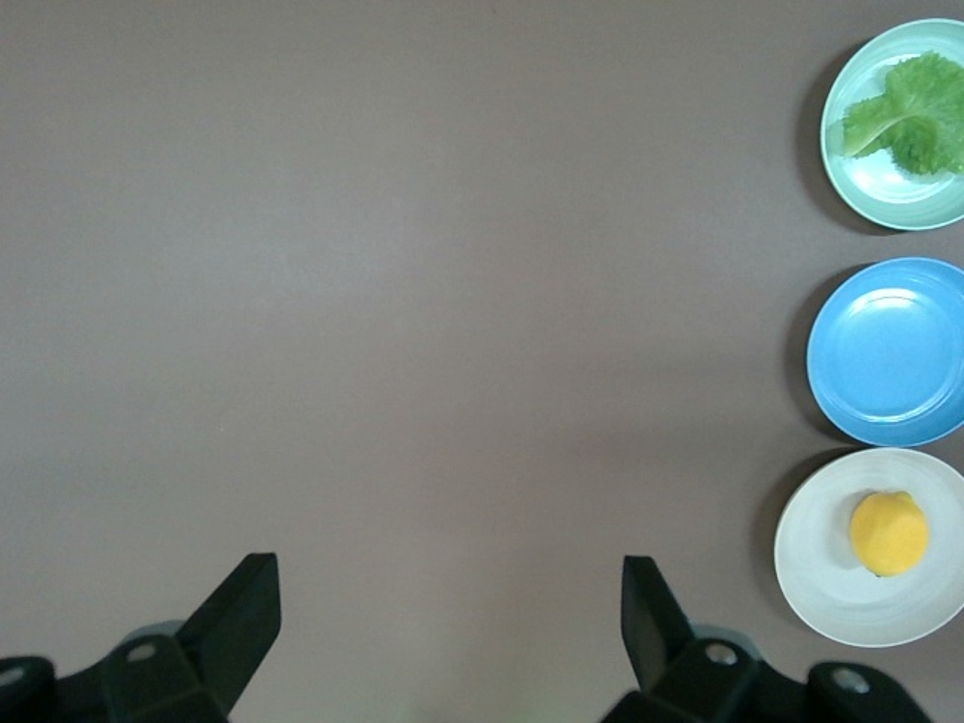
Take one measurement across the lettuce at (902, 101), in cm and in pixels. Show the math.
Physical span: about 10.3 cm
Opposite edges: (902, 61), (902, 167)
Span in the image = 167 - 61 = 106 px
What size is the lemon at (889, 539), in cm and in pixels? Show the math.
Physical span: about 8.1 cm
Opposite edges: (887, 493), (891, 575)
Span in the image = sqrt((891 - 887)^2 + (575 - 493)^2) = 82 px
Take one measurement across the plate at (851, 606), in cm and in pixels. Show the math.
Physical span: about 22.4 cm
Opposite edges: (869, 449), (869, 646)
Span in the image = 646 - 449 = 197 px
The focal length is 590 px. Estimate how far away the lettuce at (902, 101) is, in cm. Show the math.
Distance from the camera = focal length * physical span / span in the image = 590 * 10.3 / 106 = 57.3 cm
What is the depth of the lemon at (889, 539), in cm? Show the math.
Distance from the camera = focal length * physical span / span in the image = 590 * 8.1 / 82 = 58.3 cm
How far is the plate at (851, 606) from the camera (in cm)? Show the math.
Distance from the camera = focal length * physical span / span in the image = 590 * 22.4 / 197 = 67.1 cm
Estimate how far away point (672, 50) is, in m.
0.590
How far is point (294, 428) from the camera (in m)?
0.646
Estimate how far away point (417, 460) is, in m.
0.647
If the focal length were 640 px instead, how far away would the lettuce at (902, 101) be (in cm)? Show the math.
Distance from the camera = focal length * physical span / span in the image = 640 * 10.3 / 106 = 62.2 cm
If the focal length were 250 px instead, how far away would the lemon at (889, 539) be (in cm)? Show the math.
Distance from the camera = focal length * physical span / span in the image = 250 * 8.1 / 82 = 24.7 cm
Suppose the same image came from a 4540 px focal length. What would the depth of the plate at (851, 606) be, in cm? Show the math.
Distance from the camera = focal length * physical span / span in the image = 4540 * 22.4 / 197 = 516.2 cm
